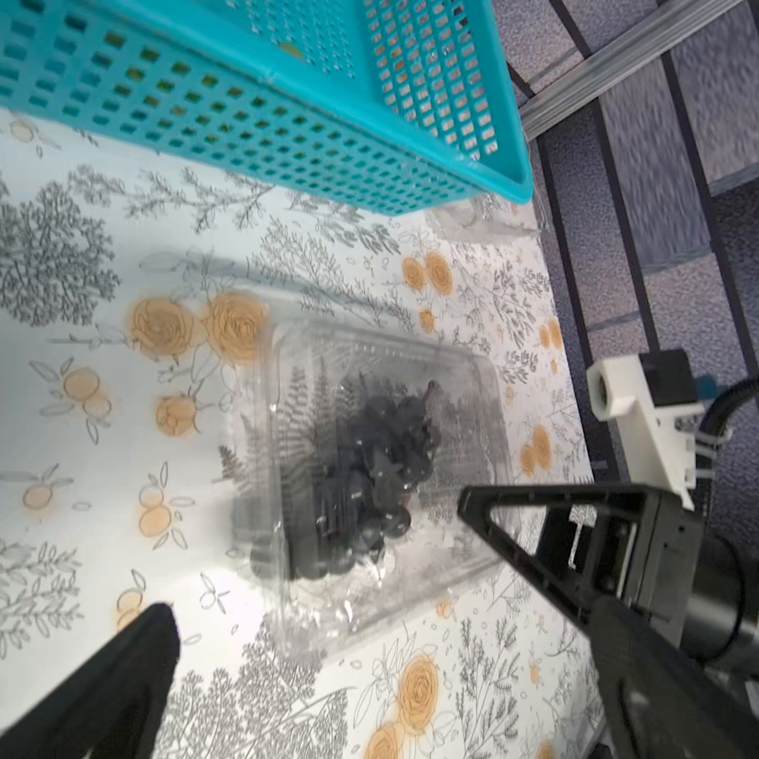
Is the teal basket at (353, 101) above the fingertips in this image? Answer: yes
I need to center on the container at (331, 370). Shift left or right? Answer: left
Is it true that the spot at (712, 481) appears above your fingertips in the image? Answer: yes
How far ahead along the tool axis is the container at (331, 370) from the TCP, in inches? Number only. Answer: 7.3
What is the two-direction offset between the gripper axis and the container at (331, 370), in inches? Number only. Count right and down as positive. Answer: (-1.2, 1.3)
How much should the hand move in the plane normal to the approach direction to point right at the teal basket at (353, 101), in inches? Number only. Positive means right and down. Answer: (-0.4, -4.0)
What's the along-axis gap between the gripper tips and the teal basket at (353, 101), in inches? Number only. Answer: 5.3
